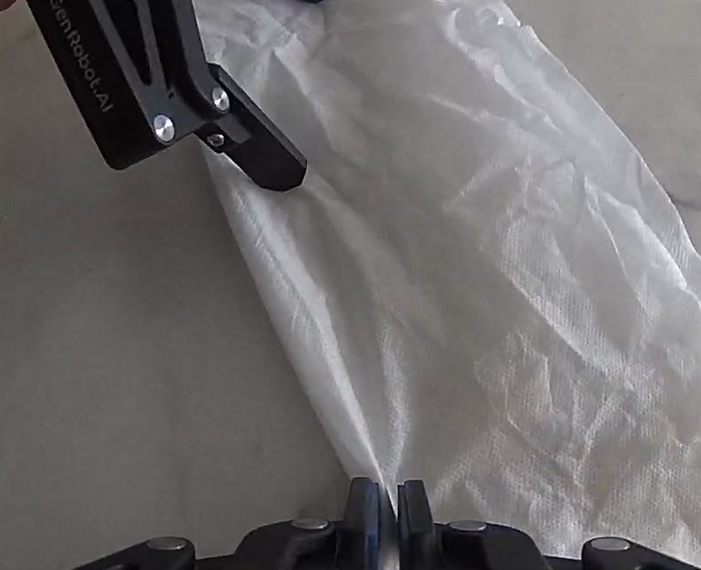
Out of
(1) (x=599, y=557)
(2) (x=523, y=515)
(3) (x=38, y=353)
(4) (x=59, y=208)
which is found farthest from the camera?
(4) (x=59, y=208)

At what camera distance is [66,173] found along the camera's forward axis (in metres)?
0.226

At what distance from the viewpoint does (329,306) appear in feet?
0.666

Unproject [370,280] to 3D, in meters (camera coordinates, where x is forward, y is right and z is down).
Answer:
(0.208, 0.006, -0.001)

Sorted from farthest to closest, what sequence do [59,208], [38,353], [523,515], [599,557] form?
[59,208]
[38,353]
[523,515]
[599,557]

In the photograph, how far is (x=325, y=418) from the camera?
184 mm

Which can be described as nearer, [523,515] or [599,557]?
[599,557]

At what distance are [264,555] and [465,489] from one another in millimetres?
98

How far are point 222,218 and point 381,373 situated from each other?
76mm

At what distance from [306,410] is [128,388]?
0.054 metres

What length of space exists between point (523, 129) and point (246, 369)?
0.125 m

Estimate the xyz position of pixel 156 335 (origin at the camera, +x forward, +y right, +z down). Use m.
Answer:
(0.195, -0.060, 0.015)

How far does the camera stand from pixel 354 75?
248 mm

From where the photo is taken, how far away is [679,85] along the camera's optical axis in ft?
0.894

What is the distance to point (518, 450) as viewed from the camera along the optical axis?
0.174m

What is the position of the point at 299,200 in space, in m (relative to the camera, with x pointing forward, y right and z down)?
(0.222, -0.017, -0.029)

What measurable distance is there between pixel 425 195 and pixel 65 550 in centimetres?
15.6

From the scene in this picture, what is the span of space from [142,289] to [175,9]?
8.7cm

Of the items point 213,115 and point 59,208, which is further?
point 59,208

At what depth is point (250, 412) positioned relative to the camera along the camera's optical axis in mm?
184

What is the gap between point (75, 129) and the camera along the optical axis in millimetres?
237

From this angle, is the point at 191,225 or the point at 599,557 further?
the point at 191,225

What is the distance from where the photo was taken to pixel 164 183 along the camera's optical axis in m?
0.224
